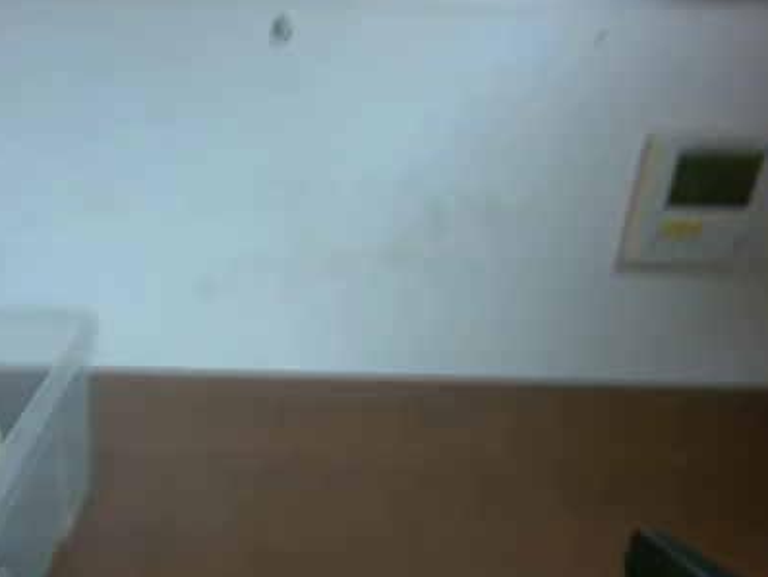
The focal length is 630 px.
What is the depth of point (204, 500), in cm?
48.6
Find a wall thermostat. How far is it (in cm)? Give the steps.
Position in the image: (701, 194)
Endpoints: (704, 134), (704, 264)
Span in the image = 264 − 134 = 130 px
True span ≈ 12.6 cm
Distance from the camera = focal length × true span ÷ span in the image = 630 × 12.6 ÷ 130 = 61.1 cm
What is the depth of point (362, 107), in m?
0.568
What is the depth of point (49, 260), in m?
0.630
